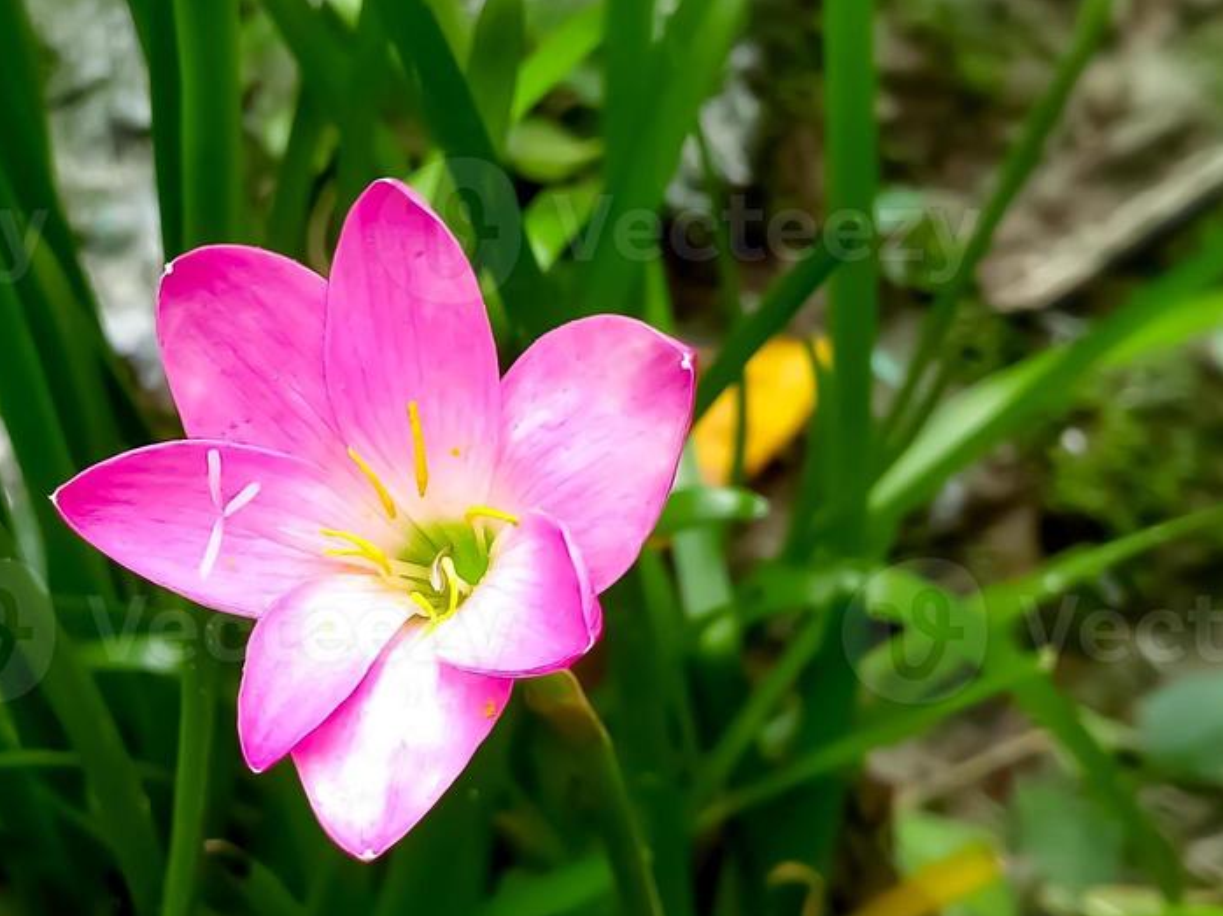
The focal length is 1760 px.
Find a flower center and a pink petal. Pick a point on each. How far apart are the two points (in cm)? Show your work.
Flower center: pixel (423, 543), depth ≈ 16.8 cm
Pink petal: pixel (410, 349), depth ≈ 14.8 cm
Difference across the image ≈ 1.5 cm
Depth difference = 16.8 - 14.8 = 2.0 cm
Total distance = sqrt(difference across the image^2 + depth difference^2) = sqrt(1.5^2 + 2.0^2) = 2.5 cm
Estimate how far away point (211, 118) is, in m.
0.18
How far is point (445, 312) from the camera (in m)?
0.14
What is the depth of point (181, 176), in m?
0.19
